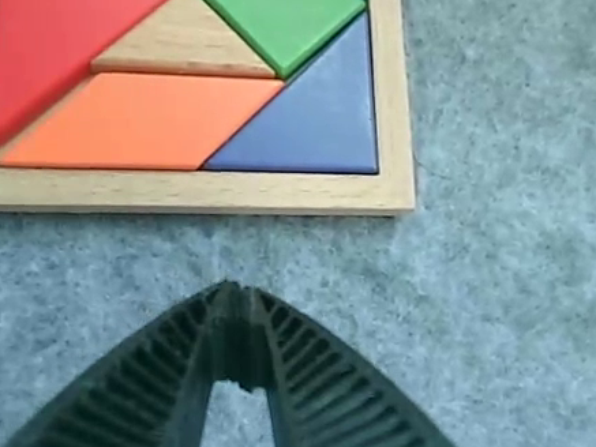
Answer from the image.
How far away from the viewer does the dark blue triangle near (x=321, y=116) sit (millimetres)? 170 mm.
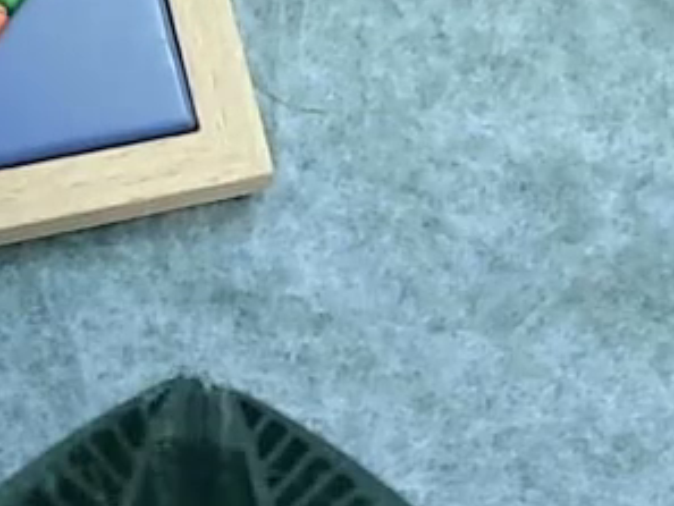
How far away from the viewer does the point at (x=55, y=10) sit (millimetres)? 165 mm.
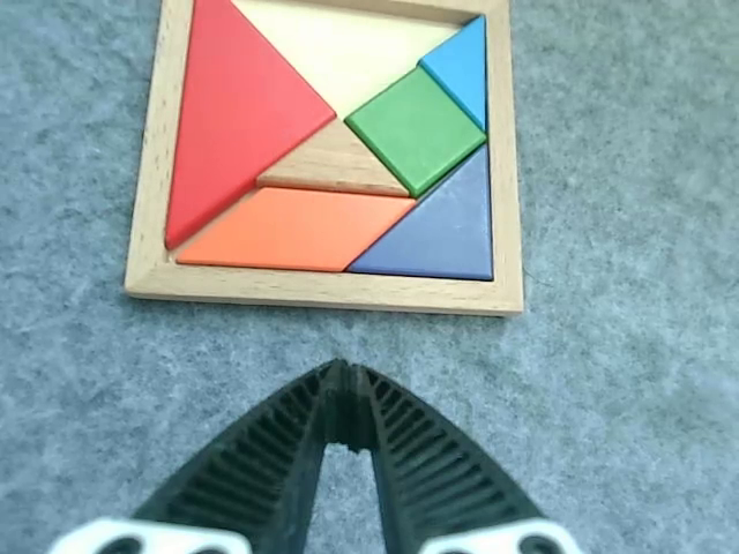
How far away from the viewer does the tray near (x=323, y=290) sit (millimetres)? 162 mm.
